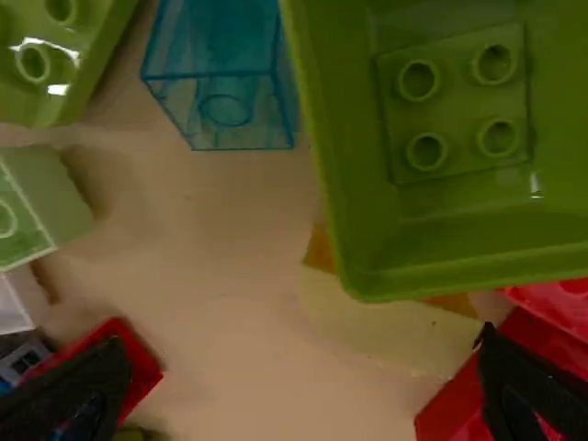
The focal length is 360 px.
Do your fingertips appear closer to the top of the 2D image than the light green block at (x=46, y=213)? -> No.
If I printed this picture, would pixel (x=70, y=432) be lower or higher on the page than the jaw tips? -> In the picture, pixel (x=70, y=432) appears lower than the jaw tips.
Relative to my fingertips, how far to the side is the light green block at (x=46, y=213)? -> 3.1 in left or so.
